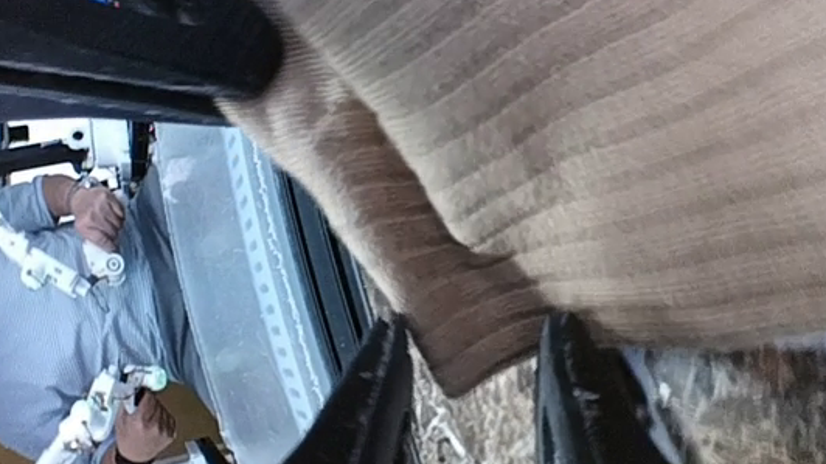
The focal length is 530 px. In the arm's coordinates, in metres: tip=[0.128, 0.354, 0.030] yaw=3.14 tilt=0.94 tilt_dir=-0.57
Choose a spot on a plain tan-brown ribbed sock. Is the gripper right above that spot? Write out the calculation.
Plain tan-brown ribbed sock: pixel (638, 75)
Where the gripper would land: (516, 326)
Error right in the image ≈ 0.016 m
Error up in the image ≈ 0.042 m
Image right, in the arm's axes = (cos(yaw), sin(yaw)) = (cos(3.14), sin(3.14)) = (-1.000, 0.002)
Image up, in the arm's axes = (-sin(yaw), cos(yaw)) = (-0.002, -1.000)
Move = error right · image right + error up · image up = 0.016 · (-1.000, 0.002) + 0.042 · (-0.002, -1.000) = (-0.016, -0.042) m
Target = tip + move = (0.128, 0.354) + (-0.016, -0.042) = (0.112, 0.312) m
Length of the move = √((-0.016)² + (-0.042)²) = 0.045 m
Lined up (within 0.02 m)? 0.045 ≥ 0.02, so no
